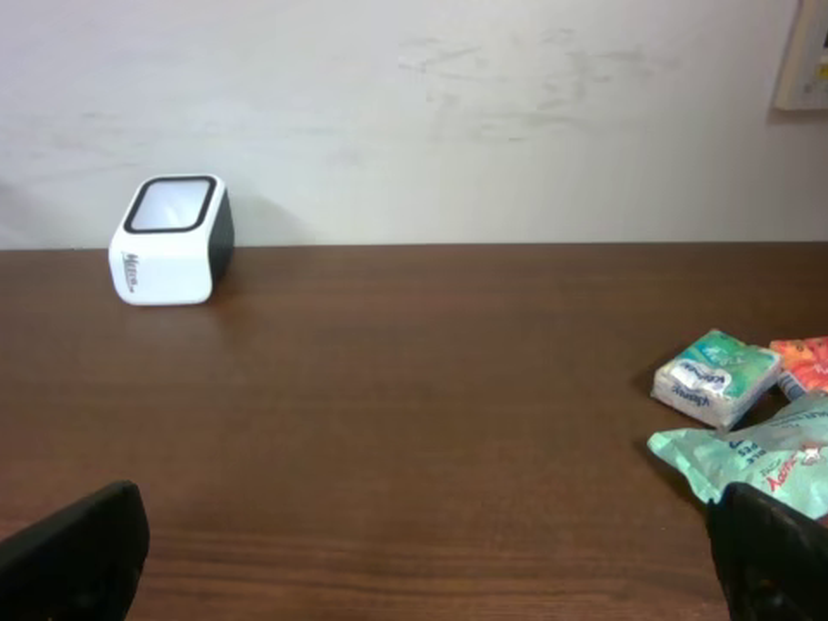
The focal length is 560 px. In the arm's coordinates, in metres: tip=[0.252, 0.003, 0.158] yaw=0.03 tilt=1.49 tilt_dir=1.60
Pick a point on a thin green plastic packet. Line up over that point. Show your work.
Thin green plastic packet: at (815, 457)
Where the gripper would land: below the picture
Error right in the picture ≈ 0.204 m
Error up in the picture ≈ 0.153 m
Picture right, in the arm's axes = (cos(yaw), sin(yaw)) = (cos(0.03), sin(0.03)) = (1.000, 0.030)
Picture up, in the arm's axes = (-sin(yaw), cos(yaw)) = (-0.030, 1.000)
Move = error right × picture right + error up × picture up = 0.204 × (1.000, 0.030) + 0.153 × (-0.030, 1.000) = (0.199, 0.159) m
Target = tip + move = (0.252, 0.003) + (0.199, 0.159) = (0.451, 0.162) m
Length of the move = √(0.199² + 0.159²) = 0.255 m
Lined up before moving (within 0.02 m)? 0.255 ≥ 0.02, so no
